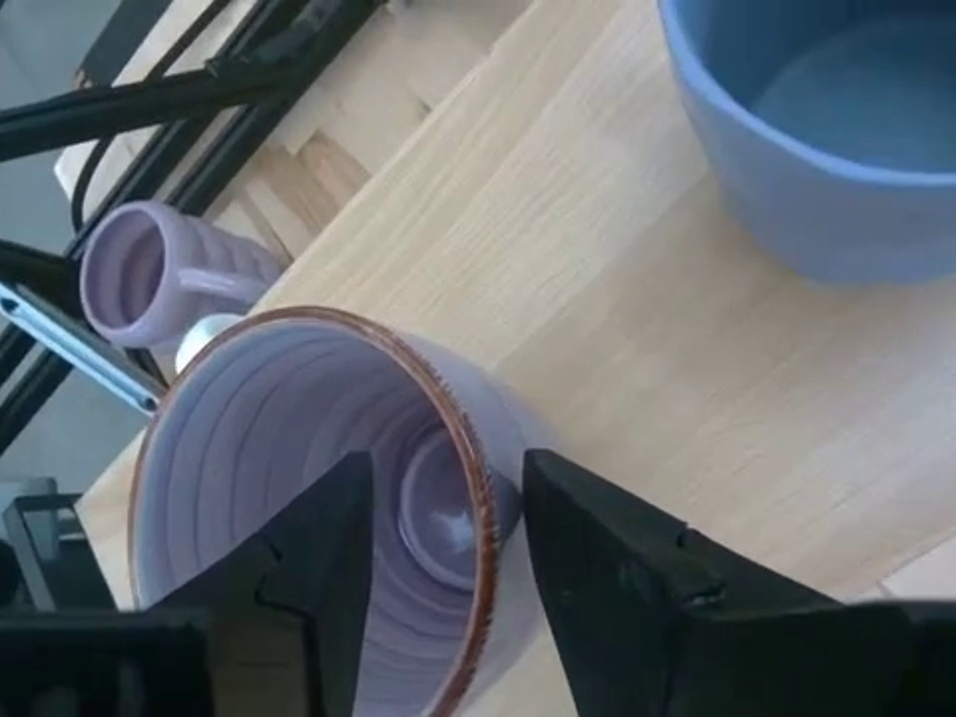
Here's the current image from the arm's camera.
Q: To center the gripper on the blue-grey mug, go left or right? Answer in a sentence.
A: With respect to the fingers, the blue-grey mug is located on the right.
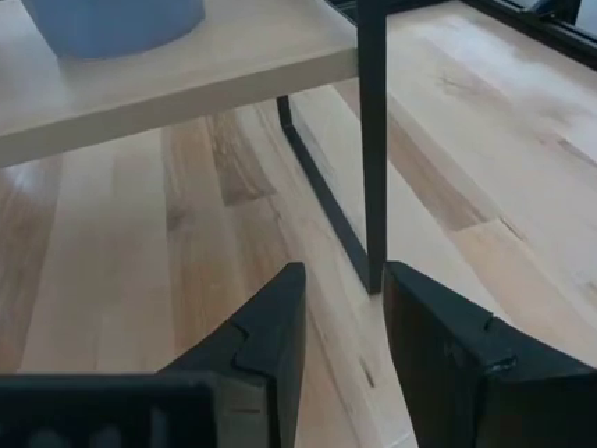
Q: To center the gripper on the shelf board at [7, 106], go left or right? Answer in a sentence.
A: With respect to the fingers, the shelf board at [7, 106] is located on the left.
